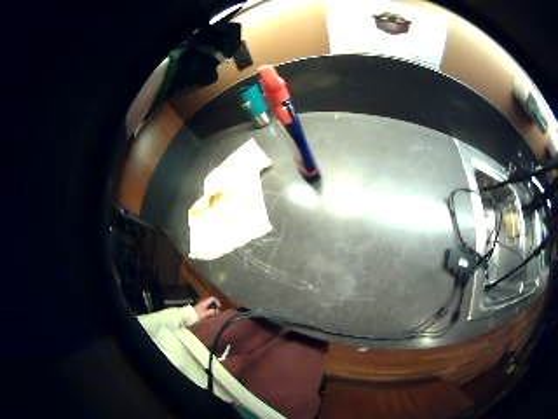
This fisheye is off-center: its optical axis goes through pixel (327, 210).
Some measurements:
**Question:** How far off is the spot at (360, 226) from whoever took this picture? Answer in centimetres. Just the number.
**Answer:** 28.9

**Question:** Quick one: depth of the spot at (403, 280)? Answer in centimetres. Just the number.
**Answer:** 24.0

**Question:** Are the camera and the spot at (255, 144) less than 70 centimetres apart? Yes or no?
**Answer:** yes

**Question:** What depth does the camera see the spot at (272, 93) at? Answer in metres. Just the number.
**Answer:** 0.145

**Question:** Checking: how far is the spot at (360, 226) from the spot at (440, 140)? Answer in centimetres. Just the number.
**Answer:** 40.6

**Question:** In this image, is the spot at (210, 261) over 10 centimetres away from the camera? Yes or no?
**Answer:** yes

